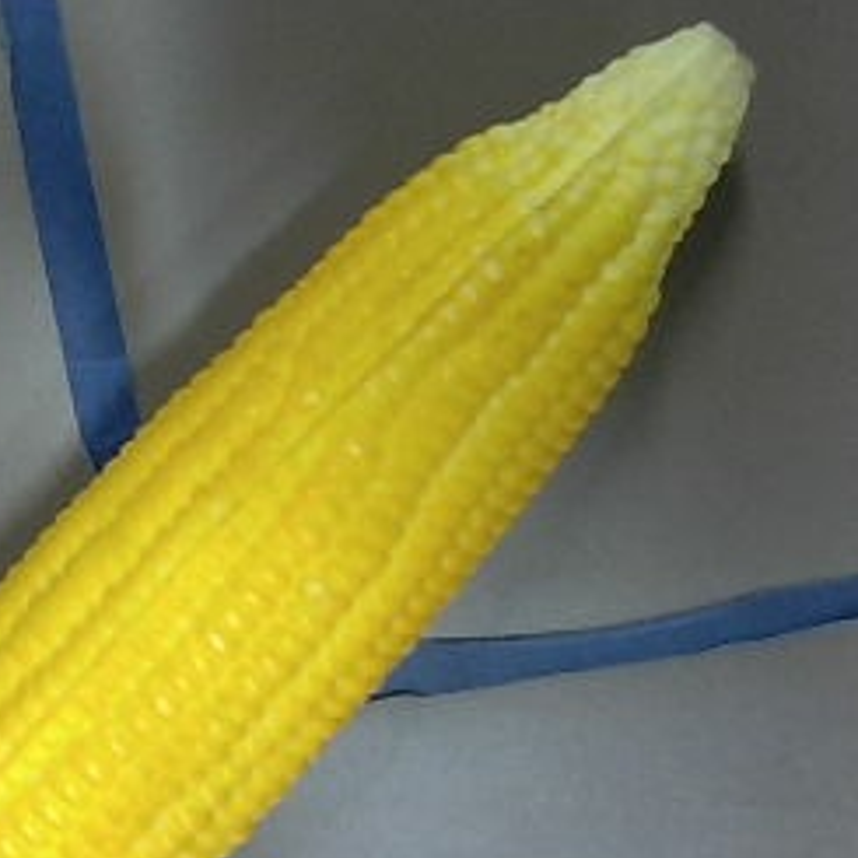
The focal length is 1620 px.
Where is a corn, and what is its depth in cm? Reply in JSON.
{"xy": [138, 691], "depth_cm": 22.1}
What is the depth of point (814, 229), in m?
0.257
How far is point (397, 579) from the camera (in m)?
0.222
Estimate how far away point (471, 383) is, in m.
0.219
